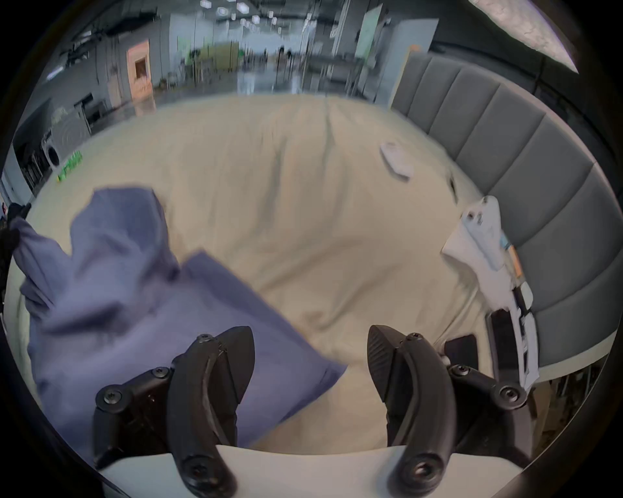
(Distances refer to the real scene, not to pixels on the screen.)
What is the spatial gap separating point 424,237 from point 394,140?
320mm

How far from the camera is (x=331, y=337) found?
14.8cm

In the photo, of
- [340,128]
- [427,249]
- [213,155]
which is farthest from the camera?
[340,128]

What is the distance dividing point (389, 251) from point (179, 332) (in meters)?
0.236

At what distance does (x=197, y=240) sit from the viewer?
0.173 meters

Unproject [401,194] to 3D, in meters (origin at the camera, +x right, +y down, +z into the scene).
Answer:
(0.147, -0.091, 0.273)

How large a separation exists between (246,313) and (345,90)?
4479 millimetres

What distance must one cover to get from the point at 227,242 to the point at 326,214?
0.386 ft

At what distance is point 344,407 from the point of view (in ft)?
0.383

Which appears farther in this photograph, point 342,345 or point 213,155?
point 213,155

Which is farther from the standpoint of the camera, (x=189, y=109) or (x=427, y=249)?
(x=189, y=109)

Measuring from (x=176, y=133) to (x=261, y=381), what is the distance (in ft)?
1.622

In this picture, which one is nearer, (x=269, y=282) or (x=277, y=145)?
(x=269, y=282)

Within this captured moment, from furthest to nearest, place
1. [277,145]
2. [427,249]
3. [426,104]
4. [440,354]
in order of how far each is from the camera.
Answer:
[426,104] → [277,145] → [427,249] → [440,354]

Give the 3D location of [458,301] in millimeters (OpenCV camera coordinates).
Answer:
(192, 69, 185)

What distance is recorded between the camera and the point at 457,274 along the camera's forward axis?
0.676ft

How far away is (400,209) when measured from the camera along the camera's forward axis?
0.824 ft

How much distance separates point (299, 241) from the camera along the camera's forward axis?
0.193 m

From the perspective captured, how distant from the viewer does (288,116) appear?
0.384 metres

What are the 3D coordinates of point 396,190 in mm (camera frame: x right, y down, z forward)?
(139, -96, 274)

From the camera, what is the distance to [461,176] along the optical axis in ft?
1.231

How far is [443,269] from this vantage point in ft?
0.680

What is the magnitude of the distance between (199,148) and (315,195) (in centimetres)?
24.4
